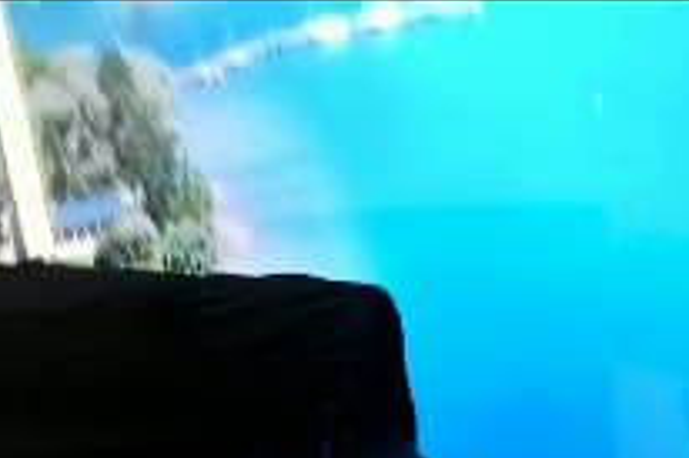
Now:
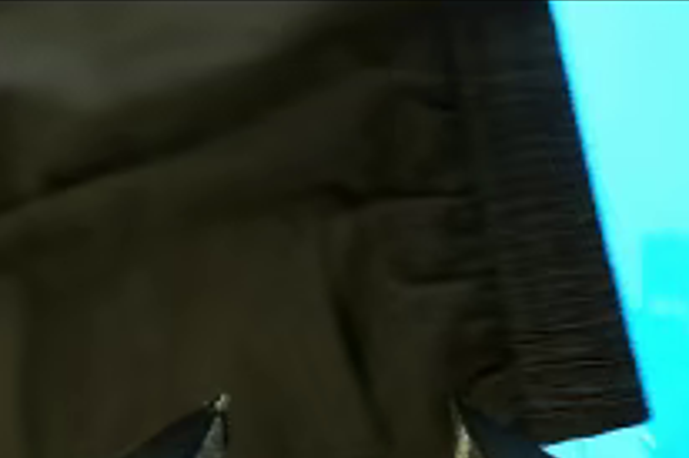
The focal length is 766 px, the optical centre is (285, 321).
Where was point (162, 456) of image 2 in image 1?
on the gripper
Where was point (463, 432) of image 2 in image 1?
on the gripper
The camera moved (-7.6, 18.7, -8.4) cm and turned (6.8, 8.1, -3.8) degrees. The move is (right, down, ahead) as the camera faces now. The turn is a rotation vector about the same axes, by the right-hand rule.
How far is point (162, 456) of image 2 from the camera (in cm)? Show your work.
In image 1: it moves with the camera, so can't triangulate
Depth: about 13.5 cm
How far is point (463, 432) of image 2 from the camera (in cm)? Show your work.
In image 1: it moves with the camera, so can't triangulate
Depth: about 15.3 cm
